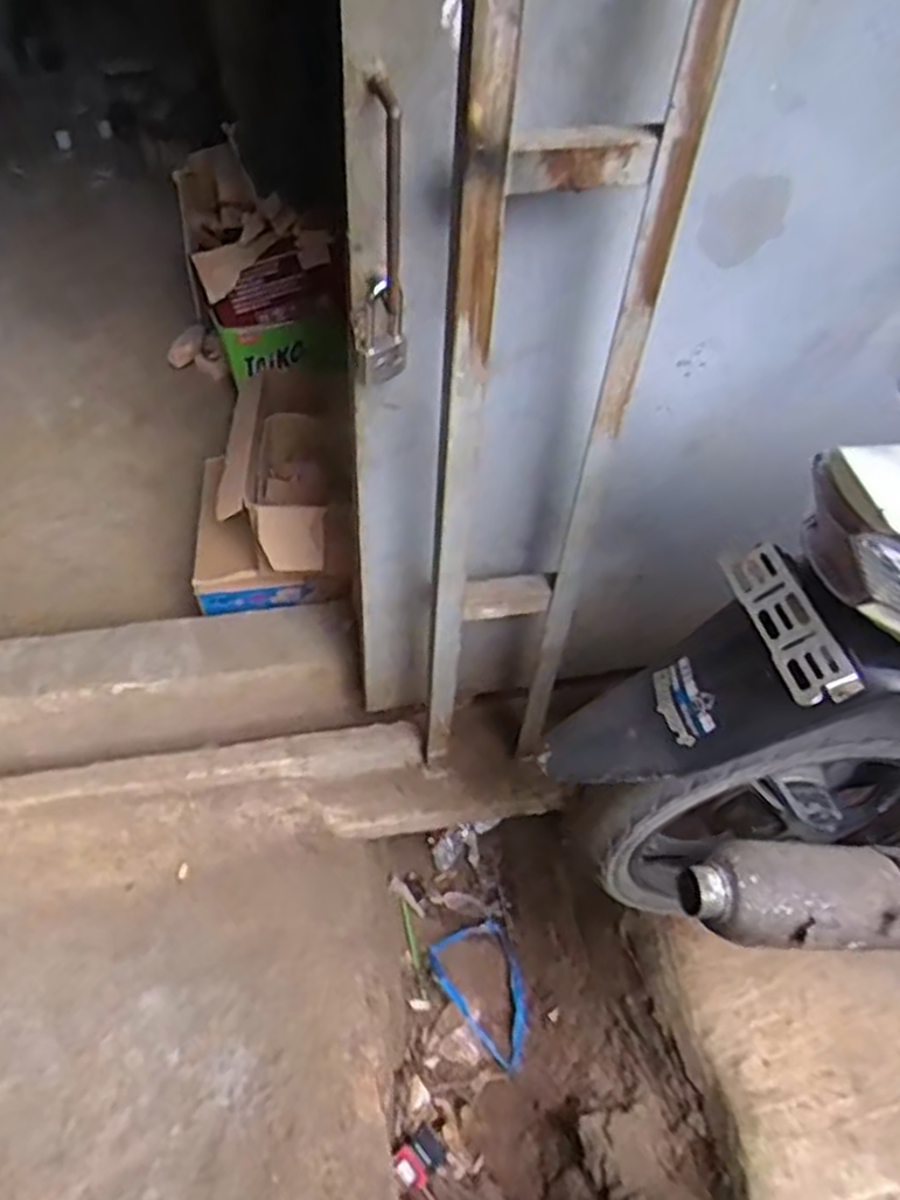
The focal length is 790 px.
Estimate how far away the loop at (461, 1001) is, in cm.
143.5
